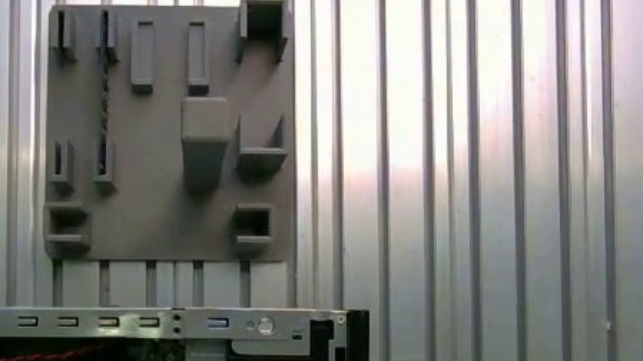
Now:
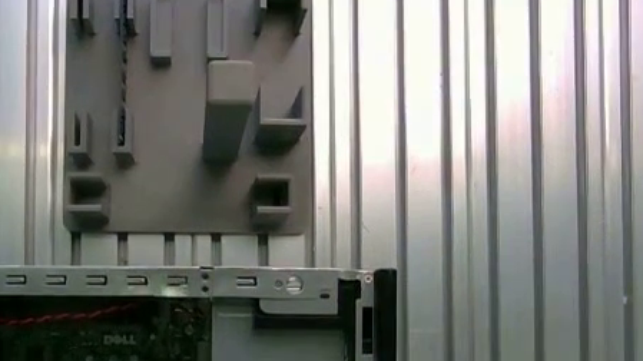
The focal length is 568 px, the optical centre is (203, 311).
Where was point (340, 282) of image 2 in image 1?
[312, 323]
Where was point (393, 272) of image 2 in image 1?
[365, 313]
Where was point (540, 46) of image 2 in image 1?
[522, 72]
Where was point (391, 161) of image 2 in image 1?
[374, 185]
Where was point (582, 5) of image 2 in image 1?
[563, 31]
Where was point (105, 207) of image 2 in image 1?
[85, 235]
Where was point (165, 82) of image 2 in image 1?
[147, 109]
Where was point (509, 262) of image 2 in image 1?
[491, 289]
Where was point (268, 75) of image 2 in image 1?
[249, 102]
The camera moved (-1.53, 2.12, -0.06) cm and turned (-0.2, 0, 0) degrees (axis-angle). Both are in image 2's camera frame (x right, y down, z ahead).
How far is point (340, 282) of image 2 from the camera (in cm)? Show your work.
Match in image 1: (312, 323)
Lens distortion: small
Corrected for the turn = (312, 323) rotated by (0.2, 0, 0) degrees = (312, 321)
Disparity in y = 321 − 282 = 39 px
Pixels from centre = 321 − 311 = 10 px
Depth = (focal length × move down − pixels from centre × move ahead) ÷ disparity = (568 × 2.12 − 10 × (-0.06)) ÷ 39 = (1204.16 − (-0.6)) ÷ 39 = 1204.76 ÷ 39 = 30.9 cm
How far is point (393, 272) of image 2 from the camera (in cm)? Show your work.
Match in image 1: (365, 313)
Lens distortion: small
Corrected for the turn = (365, 313) rotated by (0.2, 0, 0) degrees = (365, 311)
Disparity in y = 311 − 272 = 39 px
Pixels from centre = 311 − 311 = 0 px
Depth = (focal length × move down − pixels from centre × move ahead) ÷ disparity = (568 × 2.12 − 0 × (-0.06)) ÷ 39 = (1204.16 − 0) ÷ 39 = 1204.16 ÷ 39 = 30.9 cm
